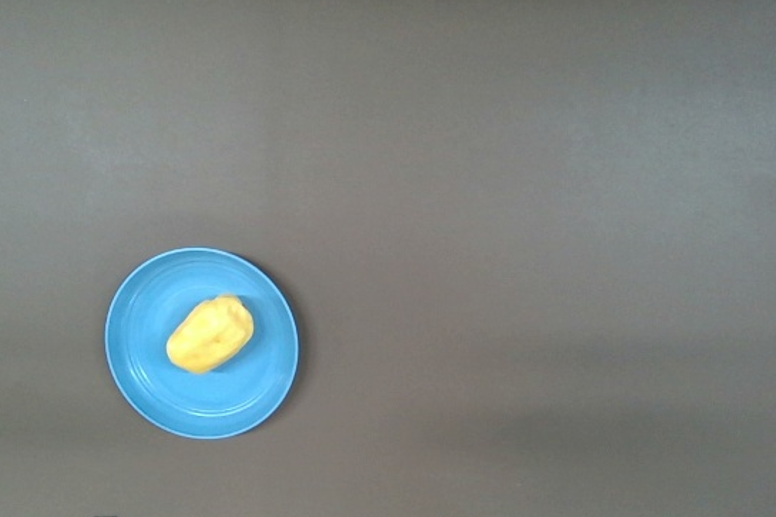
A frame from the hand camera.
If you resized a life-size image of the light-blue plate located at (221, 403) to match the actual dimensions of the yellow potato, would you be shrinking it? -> yes
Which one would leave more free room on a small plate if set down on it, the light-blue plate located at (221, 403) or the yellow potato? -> the yellow potato
